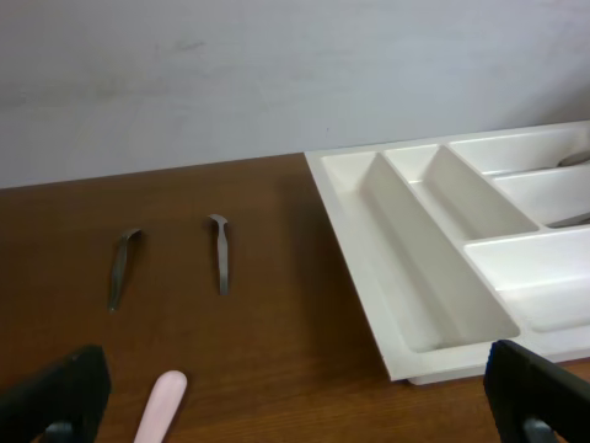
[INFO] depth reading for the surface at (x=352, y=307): 33.8 cm
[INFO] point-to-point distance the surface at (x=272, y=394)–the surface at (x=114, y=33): 48.3 cm
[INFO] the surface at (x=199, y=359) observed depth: 30.3 cm
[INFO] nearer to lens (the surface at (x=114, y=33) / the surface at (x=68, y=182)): the surface at (x=114, y=33)
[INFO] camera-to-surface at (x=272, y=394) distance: 27.5 cm
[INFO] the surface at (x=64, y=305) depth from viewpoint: 36.5 cm
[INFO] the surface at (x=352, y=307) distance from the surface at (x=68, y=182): 47.7 cm
